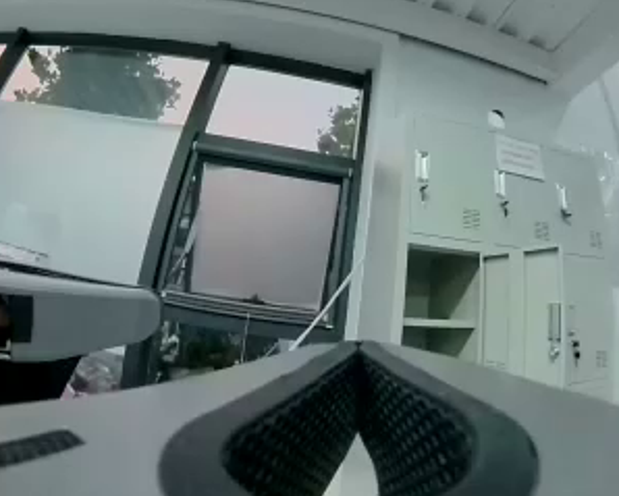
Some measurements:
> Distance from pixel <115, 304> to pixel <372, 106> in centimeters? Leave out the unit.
165
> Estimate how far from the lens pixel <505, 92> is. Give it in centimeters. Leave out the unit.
151
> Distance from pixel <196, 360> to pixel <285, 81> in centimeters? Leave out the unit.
163
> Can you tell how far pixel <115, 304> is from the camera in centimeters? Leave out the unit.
14
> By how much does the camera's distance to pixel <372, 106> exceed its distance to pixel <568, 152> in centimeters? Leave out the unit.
59
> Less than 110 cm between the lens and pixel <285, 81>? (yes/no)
no
